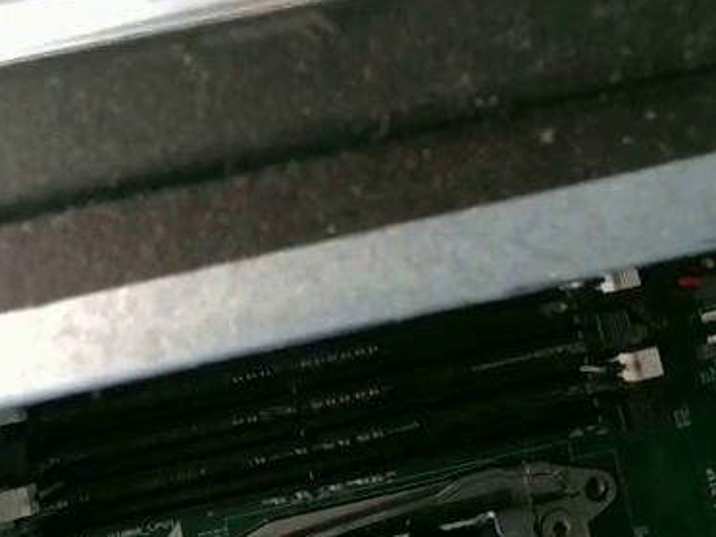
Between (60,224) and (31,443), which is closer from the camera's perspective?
(60,224)

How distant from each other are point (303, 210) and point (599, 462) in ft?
0.552

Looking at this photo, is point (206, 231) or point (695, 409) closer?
point (206, 231)

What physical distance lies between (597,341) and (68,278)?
160 mm

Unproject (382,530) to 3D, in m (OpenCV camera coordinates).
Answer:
(0.006, 0.062, 0.185)

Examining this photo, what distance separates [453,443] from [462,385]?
1.4 centimetres

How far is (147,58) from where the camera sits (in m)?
0.041

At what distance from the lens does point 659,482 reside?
191 millimetres

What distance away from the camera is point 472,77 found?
0.041m

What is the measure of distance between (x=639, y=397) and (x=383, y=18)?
0.560 feet

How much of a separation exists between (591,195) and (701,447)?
0.171 meters

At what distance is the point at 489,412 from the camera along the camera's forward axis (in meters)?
0.188

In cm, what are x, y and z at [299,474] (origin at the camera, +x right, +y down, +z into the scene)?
(-1.4, 4.9, 18.7)

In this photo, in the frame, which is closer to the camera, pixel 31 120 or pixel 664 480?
pixel 31 120

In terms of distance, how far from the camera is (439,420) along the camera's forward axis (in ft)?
0.617

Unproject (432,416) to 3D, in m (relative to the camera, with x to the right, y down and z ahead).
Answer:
(0.018, 0.036, 0.188)

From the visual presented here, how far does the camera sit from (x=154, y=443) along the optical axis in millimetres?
186

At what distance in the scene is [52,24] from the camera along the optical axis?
21.3 cm

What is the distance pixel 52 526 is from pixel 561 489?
0.119 m

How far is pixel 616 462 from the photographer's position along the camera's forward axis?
0.191 m

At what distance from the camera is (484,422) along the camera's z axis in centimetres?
18.8
